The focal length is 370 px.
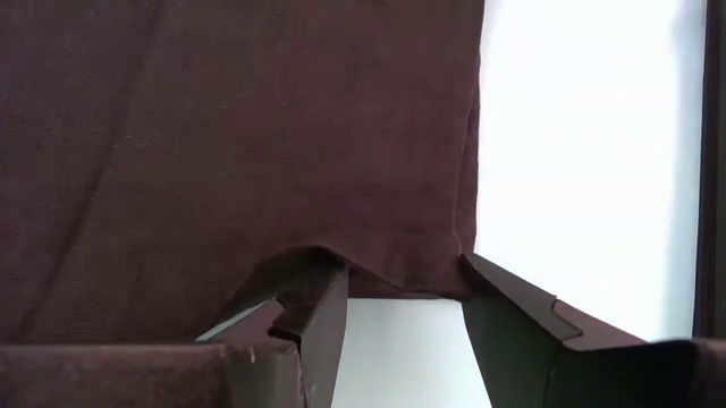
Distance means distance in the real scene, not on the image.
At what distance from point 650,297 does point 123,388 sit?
27.5 centimetres

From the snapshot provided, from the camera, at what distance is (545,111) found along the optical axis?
0.215 m

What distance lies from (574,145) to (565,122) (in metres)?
0.015

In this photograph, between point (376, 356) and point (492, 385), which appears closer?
point (492, 385)

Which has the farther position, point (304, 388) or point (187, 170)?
point (187, 170)

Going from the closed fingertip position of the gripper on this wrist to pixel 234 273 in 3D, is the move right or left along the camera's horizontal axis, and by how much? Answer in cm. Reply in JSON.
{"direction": "left", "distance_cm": 5.7}

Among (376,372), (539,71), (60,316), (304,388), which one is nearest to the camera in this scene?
(304,388)

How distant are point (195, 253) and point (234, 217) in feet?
0.058

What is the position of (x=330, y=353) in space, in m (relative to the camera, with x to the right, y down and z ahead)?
(-0.009, 0.035, 0.088)

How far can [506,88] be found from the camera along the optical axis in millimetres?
203

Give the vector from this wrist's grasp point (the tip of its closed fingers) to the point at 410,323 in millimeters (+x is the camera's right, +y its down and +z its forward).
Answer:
(8, 32, 50)

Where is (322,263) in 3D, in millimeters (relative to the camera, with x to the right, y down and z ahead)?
(-12, 15, 96)

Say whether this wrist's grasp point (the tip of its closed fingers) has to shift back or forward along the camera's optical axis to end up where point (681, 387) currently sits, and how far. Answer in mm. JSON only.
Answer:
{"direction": "back", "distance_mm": 70}

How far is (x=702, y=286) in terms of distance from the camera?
22.2cm

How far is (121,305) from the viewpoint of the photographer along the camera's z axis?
11.3cm

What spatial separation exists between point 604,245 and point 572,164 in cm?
5.2

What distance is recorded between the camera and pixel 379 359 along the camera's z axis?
0.499ft

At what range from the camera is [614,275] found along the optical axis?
0.217m

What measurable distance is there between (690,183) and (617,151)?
6.2cm

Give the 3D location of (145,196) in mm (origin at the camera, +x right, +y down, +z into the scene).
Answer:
(-74, -3, 122)

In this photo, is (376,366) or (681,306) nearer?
(376,366)

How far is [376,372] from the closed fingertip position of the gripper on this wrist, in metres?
0.065

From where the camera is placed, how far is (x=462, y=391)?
0.546 ft

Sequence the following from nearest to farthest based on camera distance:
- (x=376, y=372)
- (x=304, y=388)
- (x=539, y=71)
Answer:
(x=304, y=388) < (x=376, y=372) < (x=539, y=71)

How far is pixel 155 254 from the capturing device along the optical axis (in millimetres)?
120

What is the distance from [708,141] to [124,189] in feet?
1.109

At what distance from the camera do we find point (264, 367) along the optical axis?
0.047 meters
